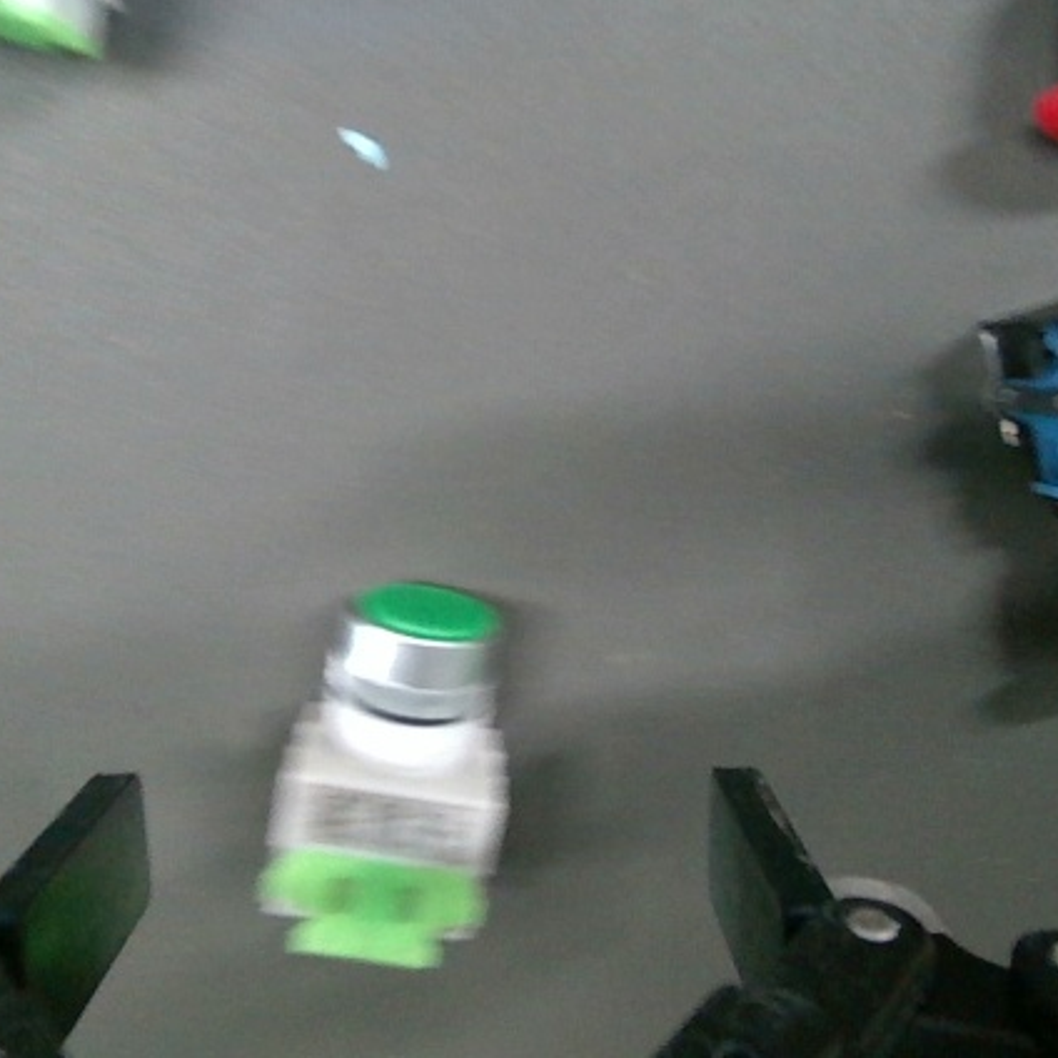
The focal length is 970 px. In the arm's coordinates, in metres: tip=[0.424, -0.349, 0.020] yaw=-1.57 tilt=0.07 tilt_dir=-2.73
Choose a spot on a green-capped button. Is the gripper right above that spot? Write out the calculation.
Green-capped button: pixel (390, 784)
Spot straight below the gripper: (431, 828)
Gap right in the picture ≈ -0.007 m
Gap up in the picture ≈ 0.008 m
Picture right, in the arm's axes = (cos(yaw), sin(yaw)) = (cos(-1.57), sin(-1.57)) = (0.001, -1.000)
Picture up, in the arm's axes = (-sin(yaw), cos(yaw)) = (1.000, 0.001)
Move = gap right × picture right + gap up × picture up = -0.007 × (0.001, -1.000) + 0.008 × (1.000, 0.001) = (0.008, 0.007) m
New position = tip + move = (0.424, -0.349) + (0.008, 0.007) = (0.432, -0.342) m
Length of the move = √(0.008² + 0.007²) = 0.011 m
Lined up (within 0.02 m)? 0.011 < 0.02, so yes
